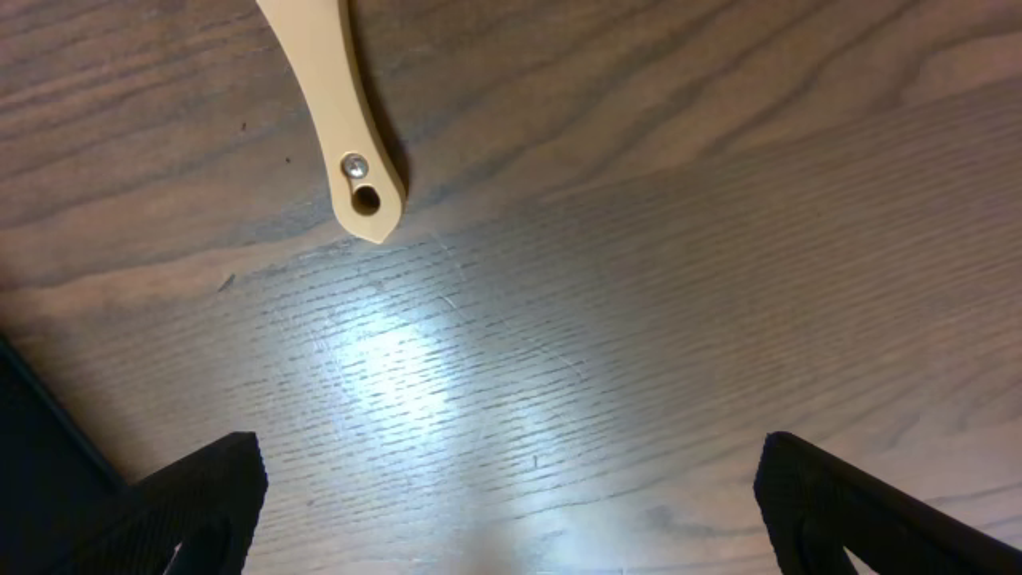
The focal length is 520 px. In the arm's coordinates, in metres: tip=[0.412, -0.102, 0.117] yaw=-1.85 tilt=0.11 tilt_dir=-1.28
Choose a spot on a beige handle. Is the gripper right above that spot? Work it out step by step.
Beige handle: pixel (310, 23)
Going straight down, the gripper lands at: (479, 258)
Gap right in the picture ≈ -0.052 m
Gap up in the picture ≈ 0.085 m
Picture right, in the arm's axes = (cos(yaw), sin(yaw)) = (cos(-1.85), sin(-1.85)) = (-0.276, -0.961)
Picture up, in the arm's axes = (-sin(yaw), cos(yaw)) = (0.961, -0.276)
Move = gap right × picture right + gap up × picture up = -0.052 × (-0.276, -0.961) + 0.085 × (0.961, -0.276) = (0.096, 0.027) m
New position = tip + move = (0.412, -0.102) + (0.096, 0.027) = (0.508, -0.075) m
Distance to move = √(0.096² + 0.027²) = 0.100 m
Lined up (within 0.02 m)? 0.100 ≥ 0.02, so no
